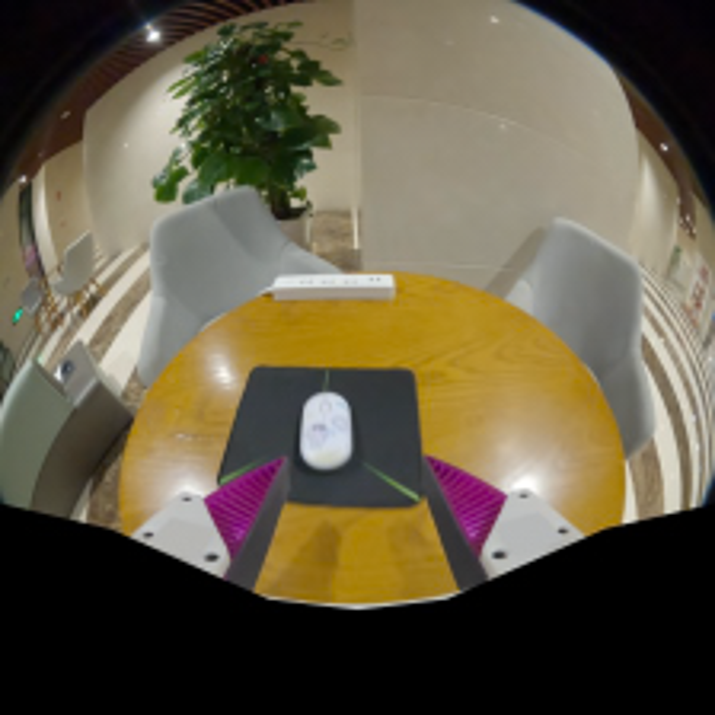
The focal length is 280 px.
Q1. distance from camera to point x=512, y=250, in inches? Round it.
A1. It's 37 in away.

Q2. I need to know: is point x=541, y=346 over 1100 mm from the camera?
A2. No.

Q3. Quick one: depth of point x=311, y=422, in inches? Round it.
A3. Roughly 13 in from the viewpoint.

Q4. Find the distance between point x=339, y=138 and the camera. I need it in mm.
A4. Maybe 2645 mm.

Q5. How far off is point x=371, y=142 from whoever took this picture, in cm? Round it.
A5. About 67 cm.

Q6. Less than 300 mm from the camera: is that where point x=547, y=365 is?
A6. No.

